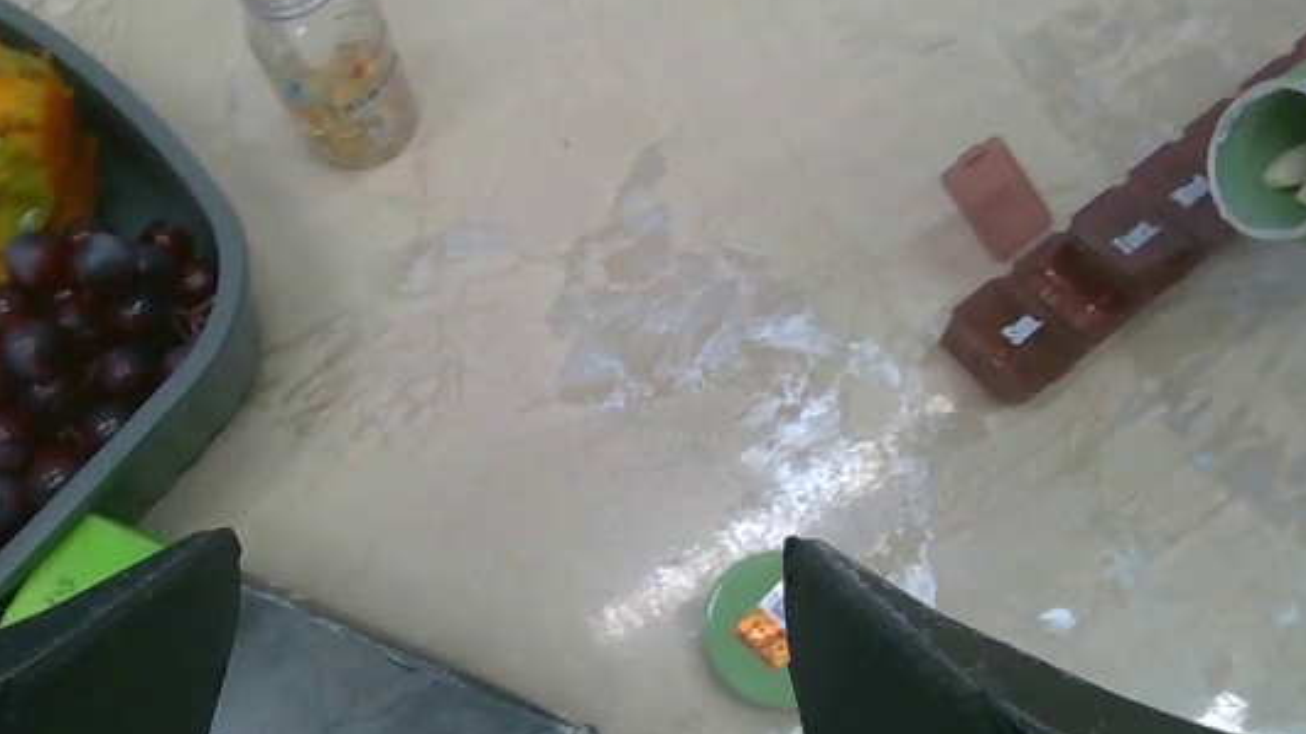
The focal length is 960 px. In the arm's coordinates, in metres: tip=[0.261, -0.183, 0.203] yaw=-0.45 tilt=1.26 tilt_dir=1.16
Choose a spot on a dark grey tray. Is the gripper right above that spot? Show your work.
Dark grey tray: pixel (155, 158)
Spot straight below the gripper: (601, 698)
Error right in the picture: about -0.155 m
Error up in the picture: about 0.185 m
Picture right, in the arm's axes = (cos(yaw), sin(yaw)) = (cos(-0.45), sin(-0.45)) = (0.900, -0.435)
Picture up, in the arm's axes = (-sin(yaw), cos(yaw)) = (0.435, 0.900)
Move = error right * picture right + error up * picture up = -0.155 * (0.900, -0.435) + 0.185 * (0.435, 0.900) = (-0.059, 0.234) m
Goal = tip + move = (0.261, -0.183) + (-0.059, 0.234) = (0.202, 0.051) m
Length of the move = sqrt((-0.059)^2 + 0.234^2) = 0.241 m
Lined up (within 0.02 m)? 0.241 >= 0.02, so no
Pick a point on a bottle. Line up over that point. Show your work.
Bottle: pixel (317, 35)
Spot straight below the gripper: (601, 698)
Error right in the picture: about -0.090 m
Error up in the picture: about 0.218 m
Picture right, in the arm's axes = (cos(yaw), sin(yaw)) = (cos(-0.45), sin(-0.45)) = (0.900, -0.435)
Picture up, in the arm's axes = (-sin(yaw), cos(yaw)) = (0.435, 0.900)
Move = error right * picture right + error up * picture up = -0.090 * (0.900, -0.435) + 0.218 * (0.435, 0.900) = (0.014, 0.235) m
Goal = tip + move = (0.261, -0.183) + (0.014, 0.235) = (0.275, 0.052) m
Length of the move = sqrt(0.014^2 + 0.235^2) = 0.235 m
Already lined up (within 0.02 m)? 0.235 >= 0.02, so no
